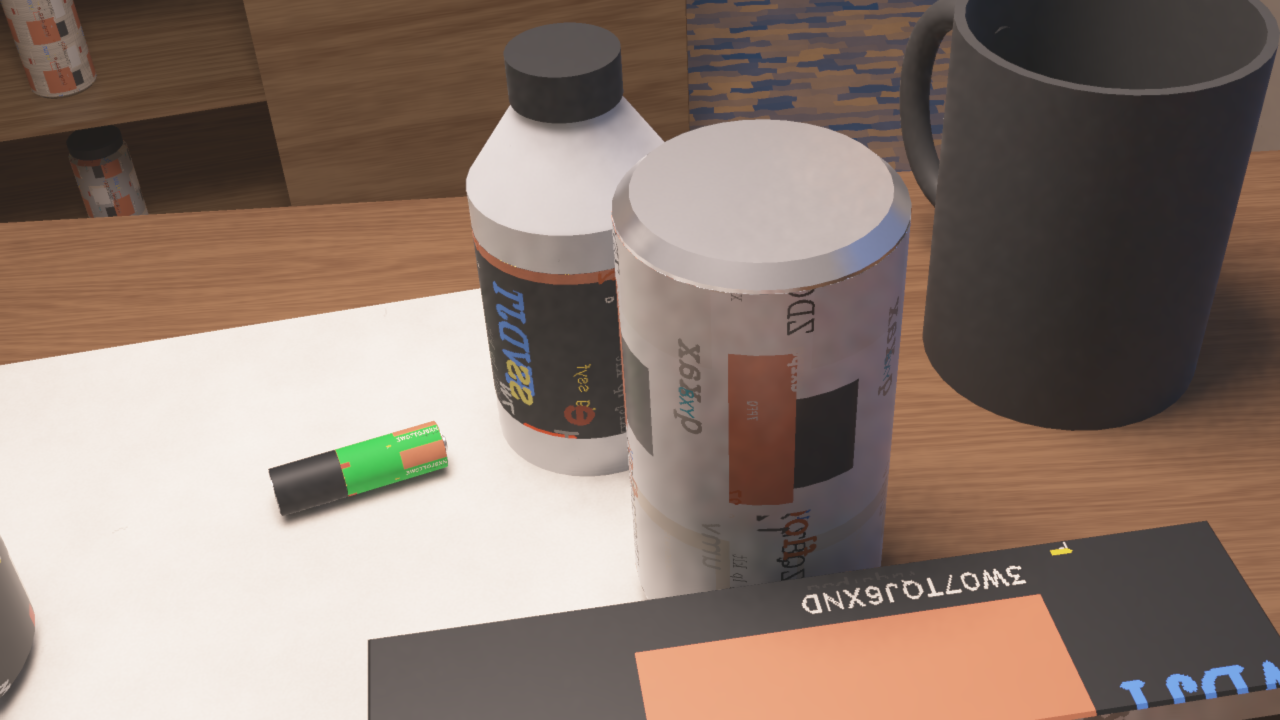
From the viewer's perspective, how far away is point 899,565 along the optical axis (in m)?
0.339

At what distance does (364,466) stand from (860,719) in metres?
0.173

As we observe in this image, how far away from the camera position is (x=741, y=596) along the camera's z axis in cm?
33.4

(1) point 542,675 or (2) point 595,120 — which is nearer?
(1) point 542,675

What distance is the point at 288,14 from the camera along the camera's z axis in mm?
1410

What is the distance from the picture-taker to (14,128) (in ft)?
4.723

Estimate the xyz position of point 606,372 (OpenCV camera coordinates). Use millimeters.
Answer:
(-9, 3, 401)

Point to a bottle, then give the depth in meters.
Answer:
[557, 247], 0.373 meters

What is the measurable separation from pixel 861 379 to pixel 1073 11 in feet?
0.589

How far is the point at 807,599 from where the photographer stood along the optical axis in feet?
1.090

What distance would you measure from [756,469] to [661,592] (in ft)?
0.198

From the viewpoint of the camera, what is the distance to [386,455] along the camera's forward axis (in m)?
0.417

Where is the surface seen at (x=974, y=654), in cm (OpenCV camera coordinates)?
(7.3, 6.5, 31.8)

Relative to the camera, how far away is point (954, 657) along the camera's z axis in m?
0.317

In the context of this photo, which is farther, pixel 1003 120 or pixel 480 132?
pixel 480 132

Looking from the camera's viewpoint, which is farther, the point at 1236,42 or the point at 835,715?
the point at 1236,42

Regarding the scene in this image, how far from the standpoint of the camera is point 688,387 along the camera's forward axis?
0.317m

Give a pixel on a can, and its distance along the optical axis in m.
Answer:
[758, 352], 0.305 m

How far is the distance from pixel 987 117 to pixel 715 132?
9.3cm
